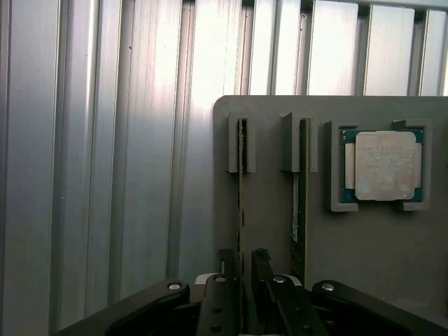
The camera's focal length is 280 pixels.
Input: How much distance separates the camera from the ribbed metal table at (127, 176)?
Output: Depth: 187 mm.
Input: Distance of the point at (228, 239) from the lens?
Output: Somewhere near 184 mm.
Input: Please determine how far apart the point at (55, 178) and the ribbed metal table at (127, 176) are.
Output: roughly 48 mm
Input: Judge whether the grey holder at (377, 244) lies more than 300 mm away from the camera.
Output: no
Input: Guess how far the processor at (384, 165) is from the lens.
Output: It's roughly 170 mm from the lens.
